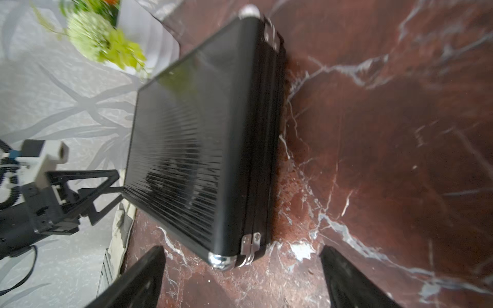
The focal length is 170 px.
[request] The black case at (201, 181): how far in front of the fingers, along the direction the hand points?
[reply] 6.5 cm
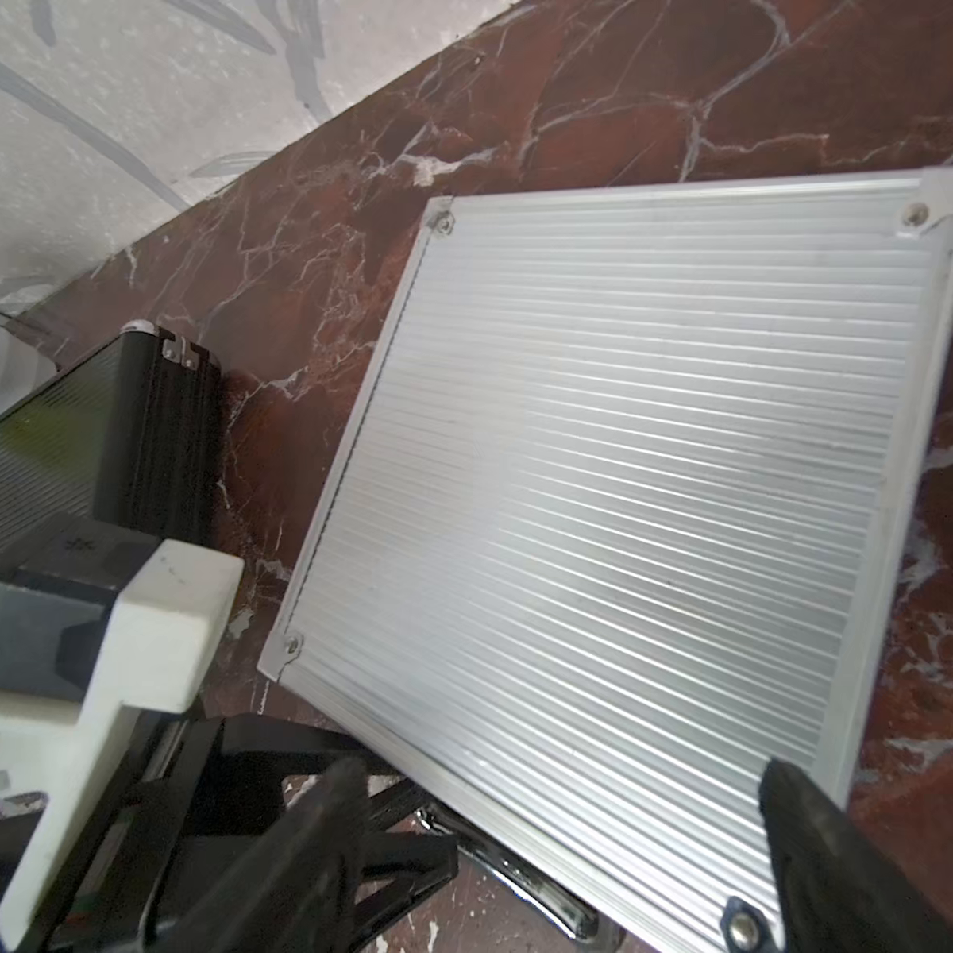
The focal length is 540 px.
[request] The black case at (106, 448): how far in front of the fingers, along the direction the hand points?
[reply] 22.8 cm
